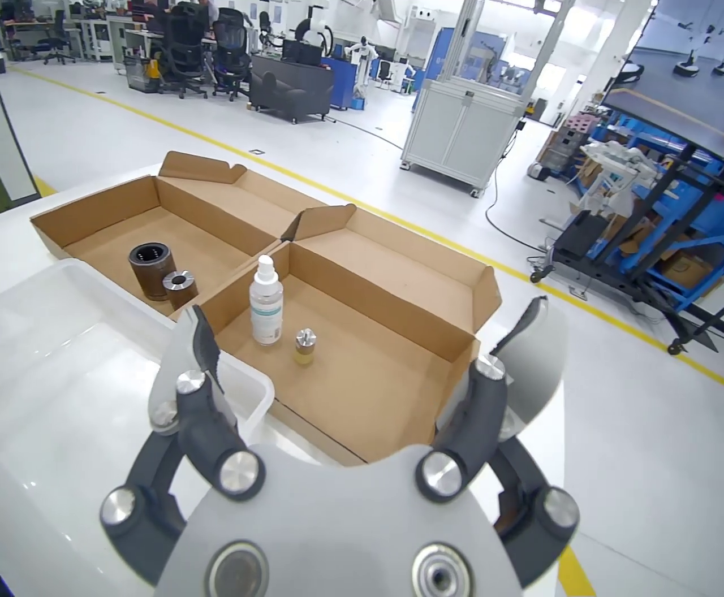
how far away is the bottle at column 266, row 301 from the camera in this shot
Around 318 millimetres.
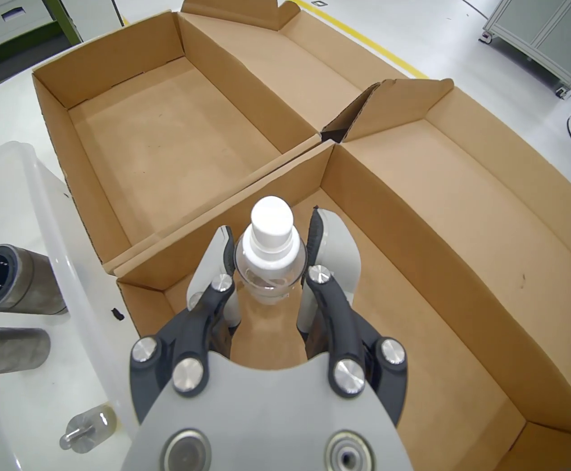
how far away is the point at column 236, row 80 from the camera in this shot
Around 253 millimetres.
